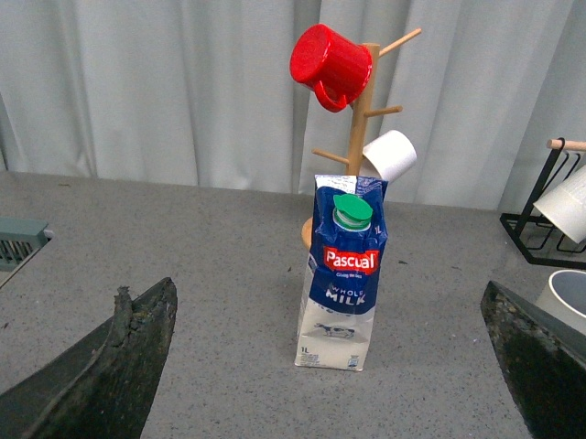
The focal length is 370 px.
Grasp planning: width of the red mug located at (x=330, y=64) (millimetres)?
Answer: approx. 94 millimetres
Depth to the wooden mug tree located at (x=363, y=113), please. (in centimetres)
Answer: approx. 47.2 centimetres
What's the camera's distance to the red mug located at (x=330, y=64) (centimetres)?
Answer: approx. 39.6 centimetres
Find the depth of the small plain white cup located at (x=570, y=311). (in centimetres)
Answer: approx. 35.5 centimetres
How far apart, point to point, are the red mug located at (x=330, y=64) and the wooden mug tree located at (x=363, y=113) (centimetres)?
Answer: approx. 9.6 centimetres
